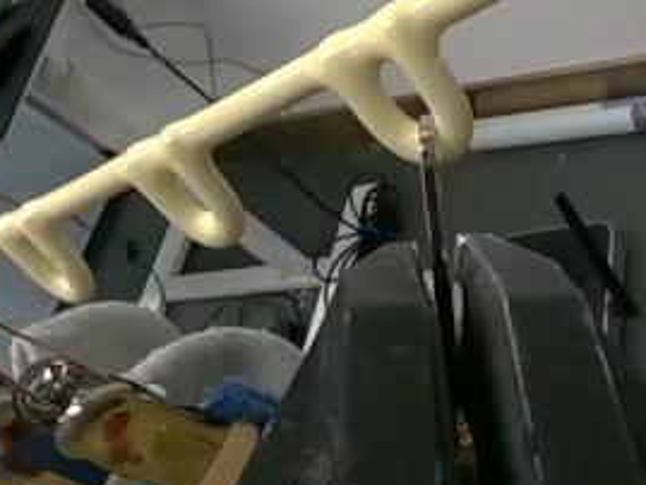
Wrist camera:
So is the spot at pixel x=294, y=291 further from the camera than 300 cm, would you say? No
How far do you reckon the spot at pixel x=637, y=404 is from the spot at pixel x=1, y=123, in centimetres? About 102.3 cm
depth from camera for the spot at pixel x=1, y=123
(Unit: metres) About 1.013 m
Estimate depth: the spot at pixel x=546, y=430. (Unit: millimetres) About 66 mm
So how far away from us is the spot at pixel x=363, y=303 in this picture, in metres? About 0.080 m
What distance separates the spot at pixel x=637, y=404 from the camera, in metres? About 0.070 m
